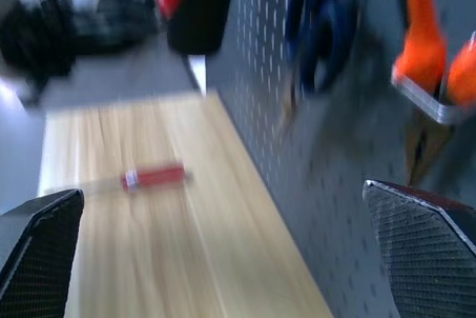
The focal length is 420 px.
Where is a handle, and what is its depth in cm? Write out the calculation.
Pixel: (173, 173)
Opposite edges: (121, 182), (184, 170)
Size in the image = √((184 - 121)² + (182 - 170)²) = 64 px
Actual size ≈ 8.6 cm
Distance = focal length × actual size / size in the image = 420 × 8.6 / 64 = 56.4 cm
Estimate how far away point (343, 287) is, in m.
0.37
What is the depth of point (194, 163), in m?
0.58
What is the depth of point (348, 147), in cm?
30.5
